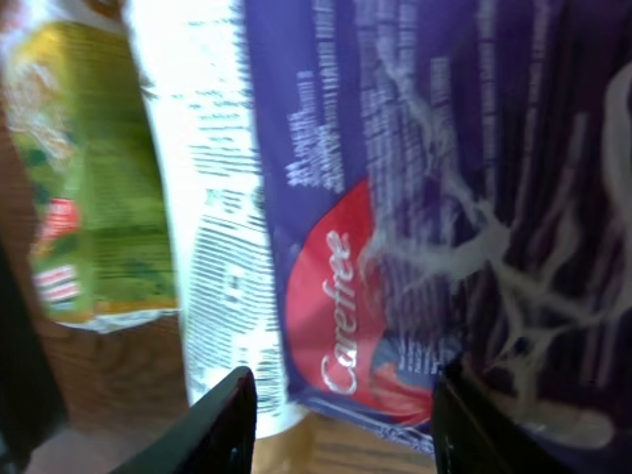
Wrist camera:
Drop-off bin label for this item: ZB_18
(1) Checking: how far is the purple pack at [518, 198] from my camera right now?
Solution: Somewhere near 7.6 cm.
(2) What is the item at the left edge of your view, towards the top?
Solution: A small green packet
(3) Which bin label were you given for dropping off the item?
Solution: ZB_18
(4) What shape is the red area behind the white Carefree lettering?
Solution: Rounded, like part of a circle
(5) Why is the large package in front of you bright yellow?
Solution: It isn't yellow; the large package is purple.
